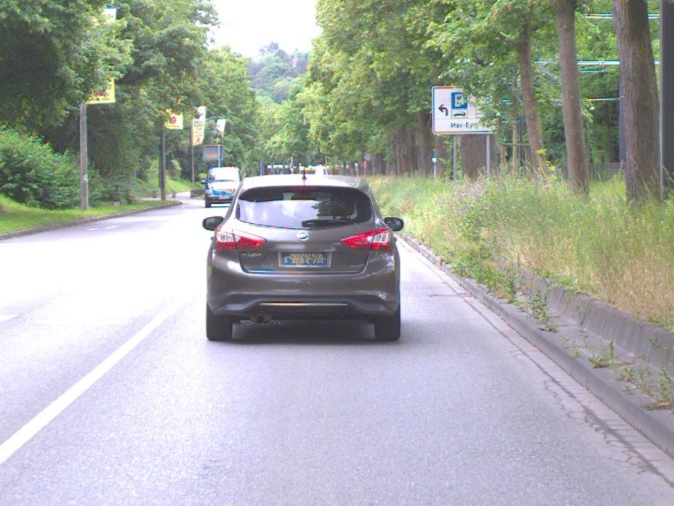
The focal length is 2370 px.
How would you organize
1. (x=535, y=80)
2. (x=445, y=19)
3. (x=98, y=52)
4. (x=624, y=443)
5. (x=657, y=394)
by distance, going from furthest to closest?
1. (x=98, y=52)
2. (x=445, y=19)
3. (x=535, y=80)
4. (x=657, y=394)
5. (x=624, y=443)

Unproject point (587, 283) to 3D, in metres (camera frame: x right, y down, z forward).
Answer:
(2.53, 0.31, 24.04)

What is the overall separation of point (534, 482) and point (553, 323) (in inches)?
424

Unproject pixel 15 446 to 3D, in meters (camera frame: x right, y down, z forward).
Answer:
(-1.82, 1.08, 13.48)

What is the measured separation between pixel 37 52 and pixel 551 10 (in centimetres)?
2739

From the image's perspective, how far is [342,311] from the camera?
67.0 feet

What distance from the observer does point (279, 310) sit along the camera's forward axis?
66.9ft

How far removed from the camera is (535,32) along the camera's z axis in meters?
50.1

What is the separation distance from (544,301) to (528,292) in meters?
0.34

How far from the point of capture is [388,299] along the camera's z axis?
20461 millimetres

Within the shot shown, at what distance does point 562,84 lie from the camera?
50.2 m

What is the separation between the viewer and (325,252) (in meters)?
20.4

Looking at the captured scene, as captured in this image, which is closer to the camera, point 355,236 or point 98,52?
point 355,236

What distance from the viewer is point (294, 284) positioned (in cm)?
2031

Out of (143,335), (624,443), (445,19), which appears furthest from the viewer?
(445,19)

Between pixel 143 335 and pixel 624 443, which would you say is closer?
pixel 624 443

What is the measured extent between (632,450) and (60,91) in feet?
205

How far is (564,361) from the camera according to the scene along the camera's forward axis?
781 inches

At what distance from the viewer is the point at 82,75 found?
7168 cm

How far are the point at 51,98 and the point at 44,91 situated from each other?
5.22 meters

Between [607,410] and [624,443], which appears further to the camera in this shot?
[607,410]

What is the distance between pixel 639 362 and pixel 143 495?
687 centimetres

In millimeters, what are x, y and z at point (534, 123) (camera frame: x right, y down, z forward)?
(4743, -3073, 56893)
